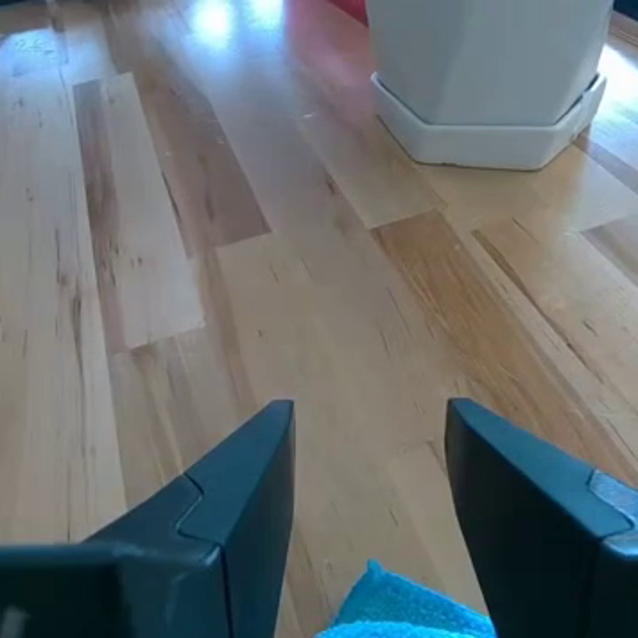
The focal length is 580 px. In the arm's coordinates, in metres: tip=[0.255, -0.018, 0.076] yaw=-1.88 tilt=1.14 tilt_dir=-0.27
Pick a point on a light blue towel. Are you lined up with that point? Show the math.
Light blue towel: pixel (400, 615)
Going straight down, the gripper lands at: (385, 573)
Offset right in the picture ≈ 0.002 m
Offset up in the picture ≈ -0.011 m
Picture right, in the arm's axes = (cos(yaw), sin(yaw)) = (cos(-1.88), sin(-1.88)) = (-0.304, -0.953)
Picture up, in the arm's axes = (-sin(yaw), cos(yaw)) = (0.953, -0.304)
Move = offset right × picture right + offset up × picture up = 0.002 × (-0.304, -0.953) + (-0.011) × (0.953, -0.304) = (-0.011, 0.001) m
Goal = tip + move = (0.255, -0.018) + (-0.011, 0.001) = (0.244, -0.017) m
Distance to move = √((-0.011)² + 0.001²) = 0.011 m
Lined up (within 0.02 m)? 0.011 < 0.02, so yes
